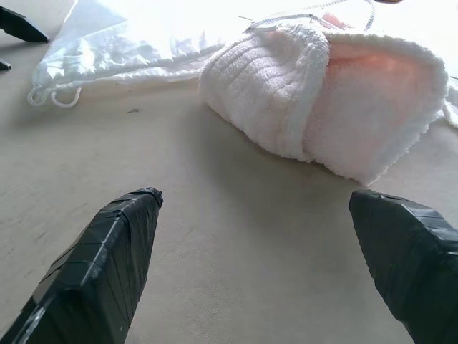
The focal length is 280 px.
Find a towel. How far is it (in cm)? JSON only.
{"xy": [339, 99], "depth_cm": 13.6}
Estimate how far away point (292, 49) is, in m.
0.16
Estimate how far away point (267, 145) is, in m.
0.16
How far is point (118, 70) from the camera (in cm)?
21.7
